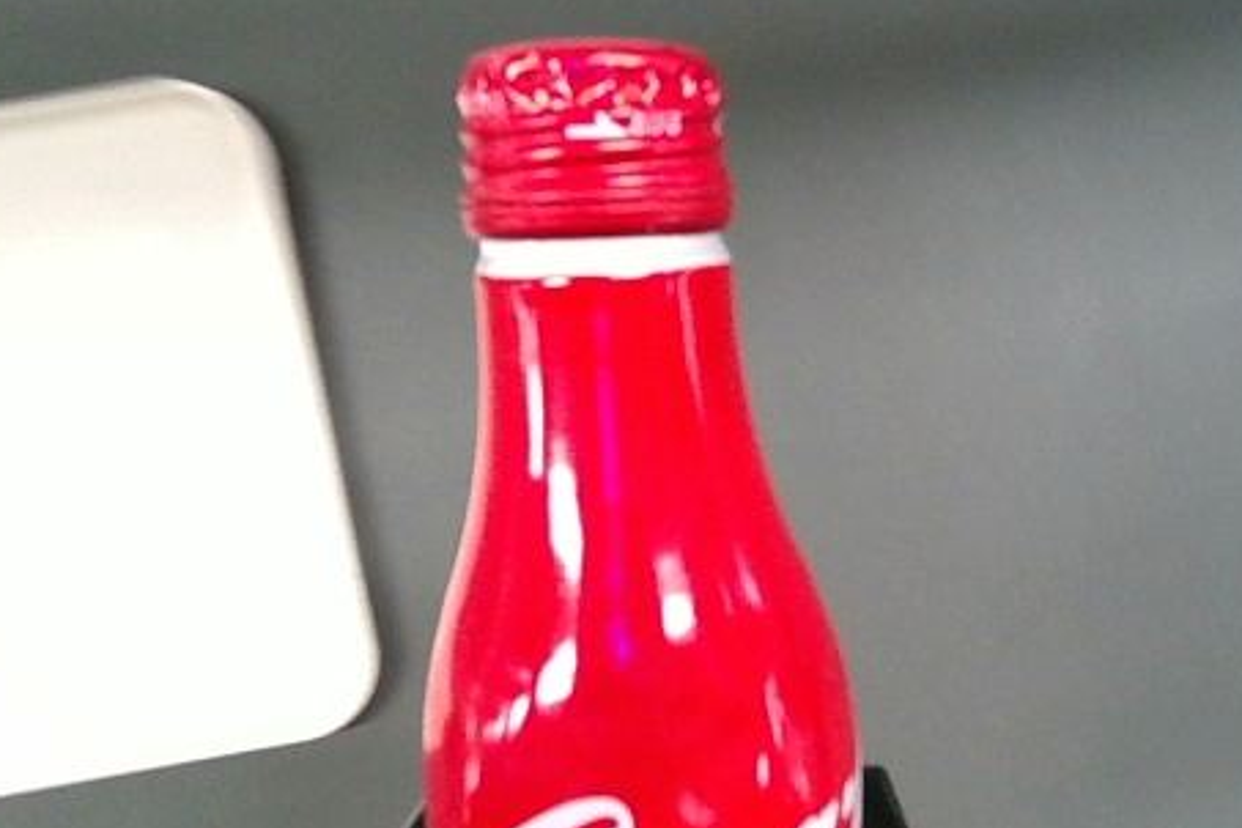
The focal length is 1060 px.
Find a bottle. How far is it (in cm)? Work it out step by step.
Position in the image: (642, 752)
Edge pixels: (453, 575), (807, 575)
Span in the image = 807 − 453 = 354 px
Actual span ≈ 3.6 cm
Depth = focal length × actual span / span in the image = 1060 × 3.6 / 354 = 10.8 cm
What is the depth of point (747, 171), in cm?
42.5
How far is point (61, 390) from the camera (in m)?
0.418
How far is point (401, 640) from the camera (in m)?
0.438
